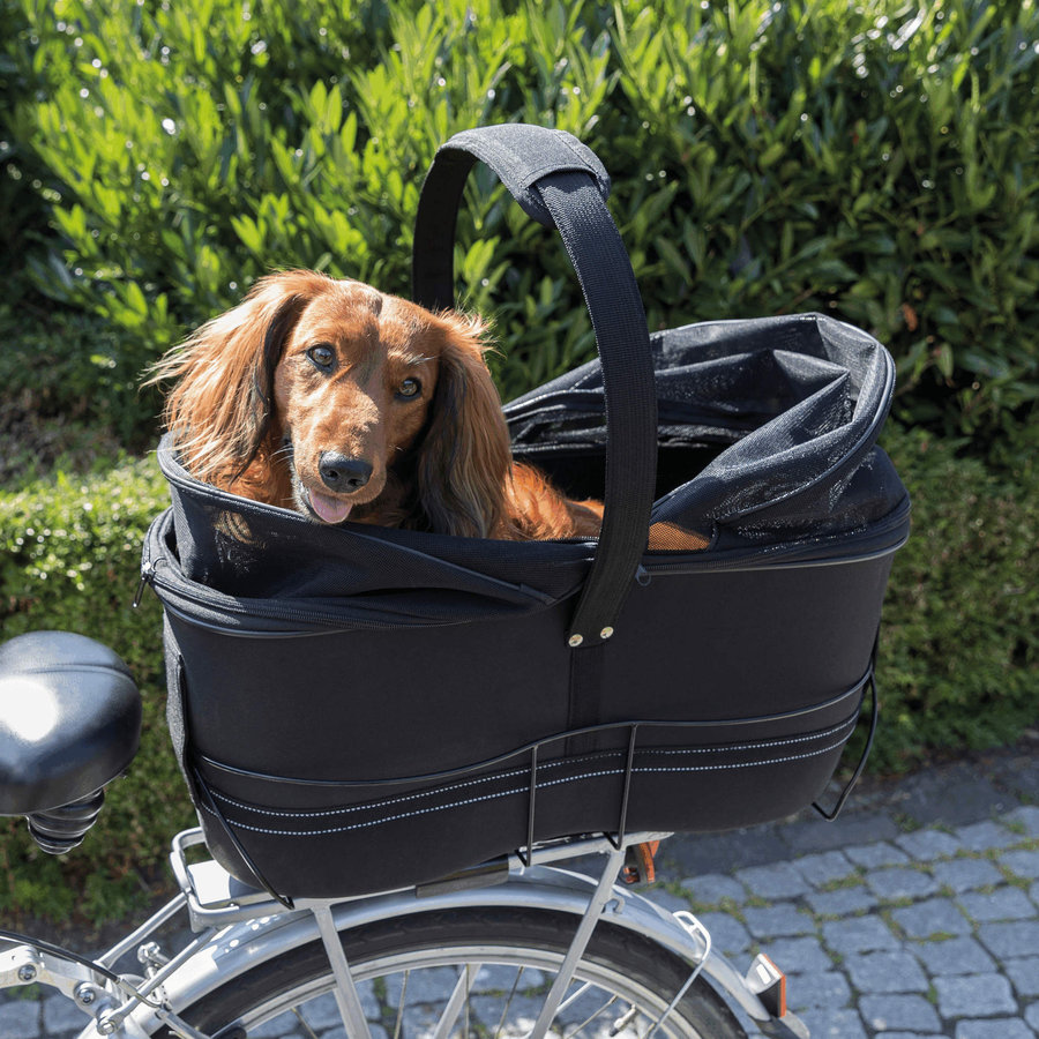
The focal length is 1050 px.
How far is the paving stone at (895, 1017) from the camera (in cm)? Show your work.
Endpoints: (860, 1011), (937, 1015)
Actual span ≈ 21.4 cm
Span in the image = √((937 − 860)² + (1015 − 1011)²) = 77 px
Distance = focal length × actual span ÷ span in the image = 1050 × 21.4 ÷ 77 = 291.8 cm
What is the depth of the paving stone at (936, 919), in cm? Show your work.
Endpoints: (891, 915), (971, 931)
Actual span ≈ 25.2 cm
Span in the image = √((971 − 891)² + (931 − 915)²) = 82 px
Distance = focal length × actual span ÷ span in the image = 1050 × 25.2 ÷ 82 = 322.7 cm
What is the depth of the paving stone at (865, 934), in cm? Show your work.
Endpoints: (823, 938), (890, 931)
Actual span ≈ 20.7 cm
Span in the image = √((890 − 823)² + (938 − 931)²) = 67 px
Distance = focal length × actual span ÷ span in the image = 1050 × 20.7 ÷ 67 = 324.4 cm
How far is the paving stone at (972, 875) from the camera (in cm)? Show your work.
Endpoints: (938, 881), (997, 868)
Actual span ≈ 20.0 cm
Span in the image = √((997 − 938)² + (881 − 868)²) = 60 px
Distance = focal length × actual span ÷ span in the image = 1050 × 20.0 ÷ 60 = 350.0 cm
